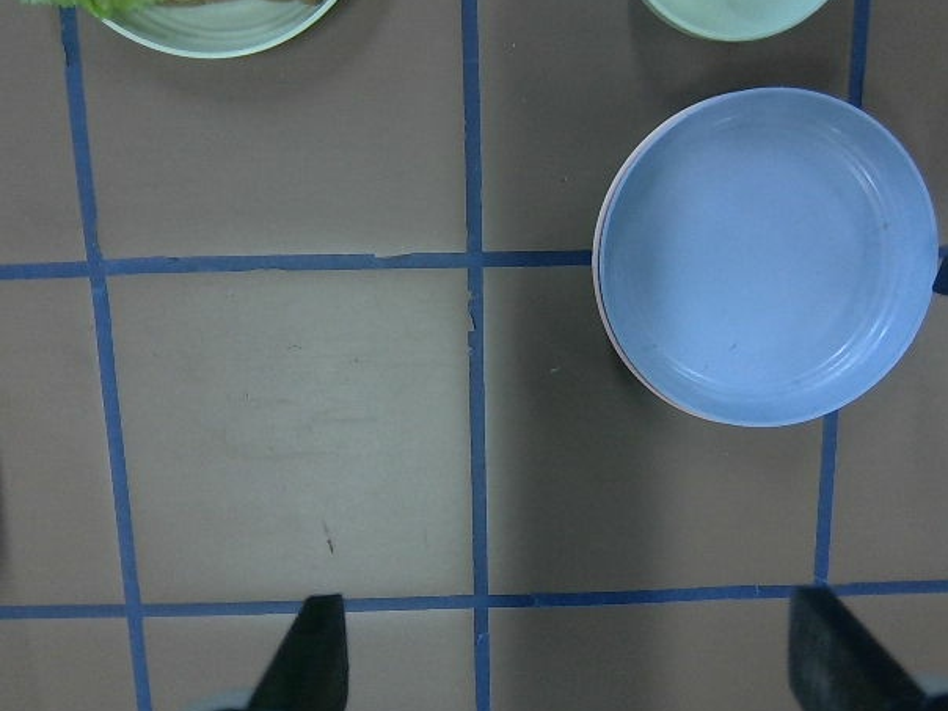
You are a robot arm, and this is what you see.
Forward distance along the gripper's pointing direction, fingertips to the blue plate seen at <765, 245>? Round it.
0.32 m.
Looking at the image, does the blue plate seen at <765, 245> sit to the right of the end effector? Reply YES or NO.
YES.
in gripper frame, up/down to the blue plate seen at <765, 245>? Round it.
Up: 0.09 m.
